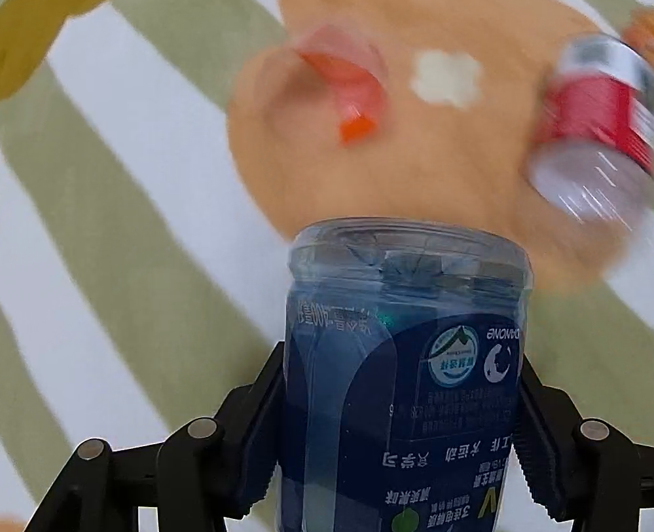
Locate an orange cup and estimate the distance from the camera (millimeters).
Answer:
(345, 90), 220 millimeters

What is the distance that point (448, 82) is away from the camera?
0.221 m

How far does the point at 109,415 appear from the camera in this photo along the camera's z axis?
0.189 m

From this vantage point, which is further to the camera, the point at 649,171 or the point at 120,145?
the point at 120,145

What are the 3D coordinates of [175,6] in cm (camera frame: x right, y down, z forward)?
(-11.7, -18.0, 23.1)

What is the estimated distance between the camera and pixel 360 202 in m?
0.208

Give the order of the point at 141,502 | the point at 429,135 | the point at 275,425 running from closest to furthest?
the point at 141,502 → the point at 275,425 → the point at 429,135

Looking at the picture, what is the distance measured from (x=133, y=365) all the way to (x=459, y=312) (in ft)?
0.602

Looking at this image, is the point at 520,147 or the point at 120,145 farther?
the point at 120,145

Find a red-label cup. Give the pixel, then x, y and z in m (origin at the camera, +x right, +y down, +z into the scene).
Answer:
(589, 130), at (0.108, -0.058, 0.137)

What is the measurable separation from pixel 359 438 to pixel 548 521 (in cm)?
16.1

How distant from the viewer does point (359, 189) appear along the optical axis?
0.211 m

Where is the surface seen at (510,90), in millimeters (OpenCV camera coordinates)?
(108, -107, 210)

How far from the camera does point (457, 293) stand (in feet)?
0.242

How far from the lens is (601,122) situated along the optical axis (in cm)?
13.6

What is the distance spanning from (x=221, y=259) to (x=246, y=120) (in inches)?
3.25

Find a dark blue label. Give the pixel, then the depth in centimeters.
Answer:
(400, 406), 7.1 centimeters

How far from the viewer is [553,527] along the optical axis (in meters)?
0.150

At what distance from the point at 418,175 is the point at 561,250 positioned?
8.6 cm

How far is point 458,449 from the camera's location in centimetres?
7.4

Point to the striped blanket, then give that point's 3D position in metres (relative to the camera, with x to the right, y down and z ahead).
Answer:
(72, 215), at (-0.167, -0.030, 0.222)
